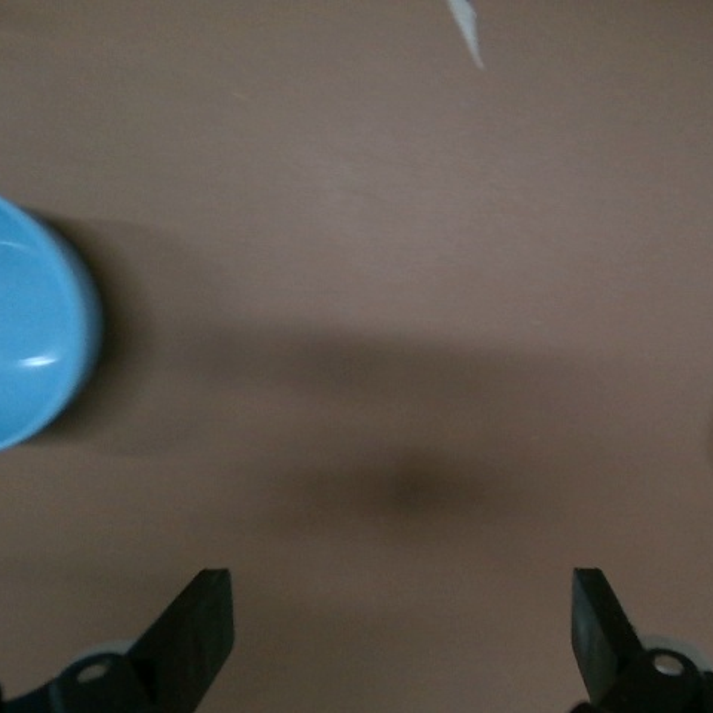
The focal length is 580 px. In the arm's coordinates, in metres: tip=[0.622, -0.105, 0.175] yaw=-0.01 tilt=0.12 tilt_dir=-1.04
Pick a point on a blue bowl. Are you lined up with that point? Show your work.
Blue bowl: pixel (30, 315)
Spot straight below the gripper: (403, 410)
Offset right in the picture: about -0.200 m
Offset up in the picture: about 0.063 m
Picture right, in the arm's axes = (cos(yaw), sin(yaw)) = (cos(-0.01), sin(-0.01)) = (1.000, -0.010)
Picture up, in the arm's axes = (-sin(yaw), cos(yaw)) = (0.010, 1.000)
Move = offset right * picture right + offset up * picture up = -0.200 * (1.000, -0.010) + 0.063 * (0.010, 1.000) = (-0.199, 0.065) m
Target = tip + move = (0.622, -0.105) + (-0.199, 0.065) = (0.423, -0.040) m
Distance to move = sqrt((-0.199)^2 + 0.065^2) = 0.209 m
Lined up (within 0.02 m)? 0.209 >= 0.02, so no
